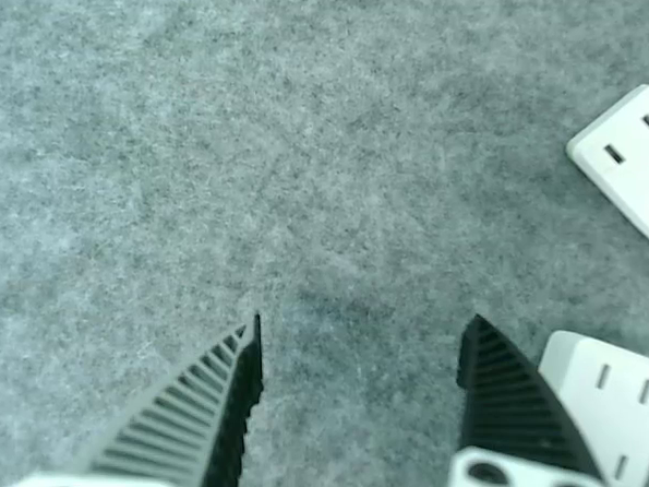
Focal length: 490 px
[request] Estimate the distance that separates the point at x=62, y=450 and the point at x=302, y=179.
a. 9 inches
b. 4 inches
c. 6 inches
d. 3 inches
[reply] b. 4 inches
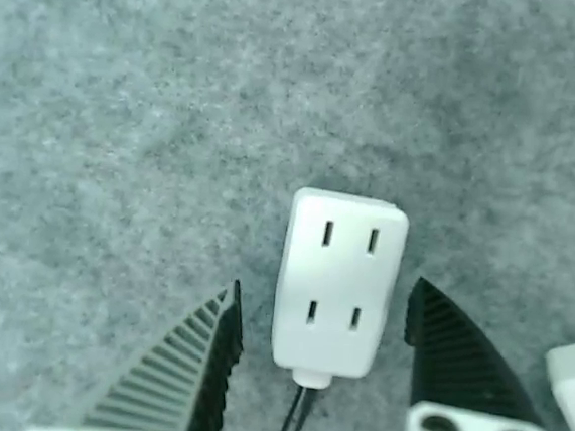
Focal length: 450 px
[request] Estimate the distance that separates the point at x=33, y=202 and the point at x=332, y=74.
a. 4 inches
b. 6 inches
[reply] a. 4 inches
